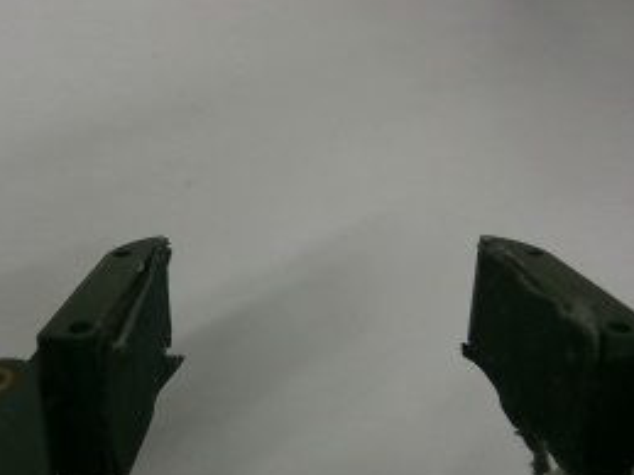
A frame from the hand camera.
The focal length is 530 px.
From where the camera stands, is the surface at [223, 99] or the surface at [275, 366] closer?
the surface at [275, 366]
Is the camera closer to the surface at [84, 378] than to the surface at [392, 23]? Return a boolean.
true
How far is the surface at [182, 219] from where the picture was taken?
15 cm
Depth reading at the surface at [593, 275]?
19 cm
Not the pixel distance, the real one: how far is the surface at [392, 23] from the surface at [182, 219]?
12 cm
